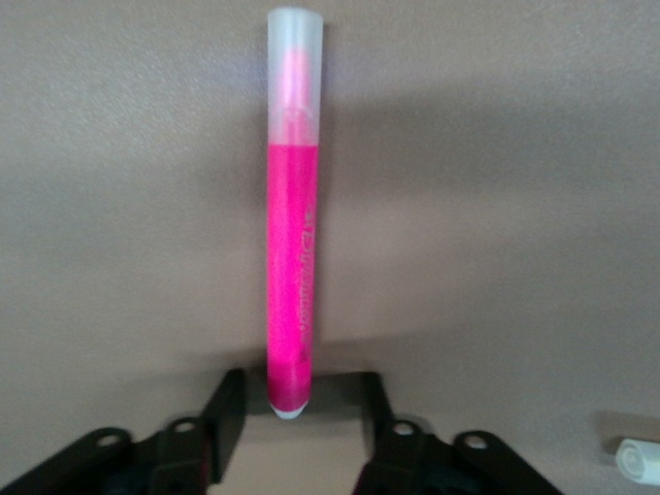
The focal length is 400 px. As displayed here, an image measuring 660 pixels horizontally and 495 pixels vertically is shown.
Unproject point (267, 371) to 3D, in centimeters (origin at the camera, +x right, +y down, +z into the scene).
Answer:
(-2.3, 4.4, 14.4)

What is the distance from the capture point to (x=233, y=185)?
0.132m

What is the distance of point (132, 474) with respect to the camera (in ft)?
0.339

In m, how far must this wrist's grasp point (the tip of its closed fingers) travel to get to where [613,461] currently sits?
0.133

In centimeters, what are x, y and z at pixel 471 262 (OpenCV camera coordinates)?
(4.9, 0.5, 14.1)

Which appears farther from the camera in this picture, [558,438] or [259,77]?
[558,438]

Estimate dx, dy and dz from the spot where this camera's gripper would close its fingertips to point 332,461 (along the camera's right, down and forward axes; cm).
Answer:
(1.1, 3.0, 0.3)

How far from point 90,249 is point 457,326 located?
0.135m

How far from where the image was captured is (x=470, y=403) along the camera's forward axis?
158mm

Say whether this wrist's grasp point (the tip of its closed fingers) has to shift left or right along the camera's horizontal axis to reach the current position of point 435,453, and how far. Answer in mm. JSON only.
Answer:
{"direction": "right", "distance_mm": 40}

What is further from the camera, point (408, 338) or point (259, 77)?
point (408, 338)

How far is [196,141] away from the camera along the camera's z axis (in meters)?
0.128

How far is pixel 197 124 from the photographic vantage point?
12.7cm

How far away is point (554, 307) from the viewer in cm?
14.6

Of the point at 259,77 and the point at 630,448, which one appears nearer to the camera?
the point at 259,77

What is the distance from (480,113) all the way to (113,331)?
0.492 ft

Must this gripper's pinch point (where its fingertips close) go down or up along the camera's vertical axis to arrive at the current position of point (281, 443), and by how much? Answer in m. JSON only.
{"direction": "down", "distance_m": 0.021}

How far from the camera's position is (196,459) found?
0.098m

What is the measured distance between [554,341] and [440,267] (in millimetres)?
55

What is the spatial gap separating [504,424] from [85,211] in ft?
0.584

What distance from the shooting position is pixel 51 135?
0.128m

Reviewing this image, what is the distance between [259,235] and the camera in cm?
13.8

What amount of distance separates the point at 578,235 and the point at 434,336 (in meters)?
0.061

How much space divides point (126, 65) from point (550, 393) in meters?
0.191

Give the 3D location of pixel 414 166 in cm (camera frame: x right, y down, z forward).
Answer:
(2.7, -2.7, 13.1)
